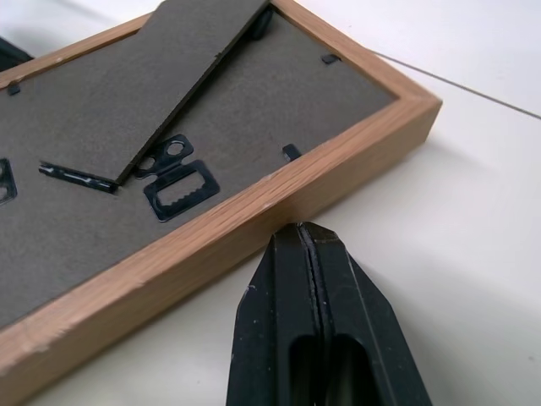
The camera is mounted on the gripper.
Prompt: Range to the spot at pixel (173,167)? Give it in inches. A rough figure will do.
Response: 4

Prompt: From the camera, how far is the spot at pixel (35,150)? Give it in inches. A rough figure will do.
Response: 5

Prompt: Estimate the camera's range to the spot at pixel (71,154). Give it in inches. A rough figure will do.
Response: 5

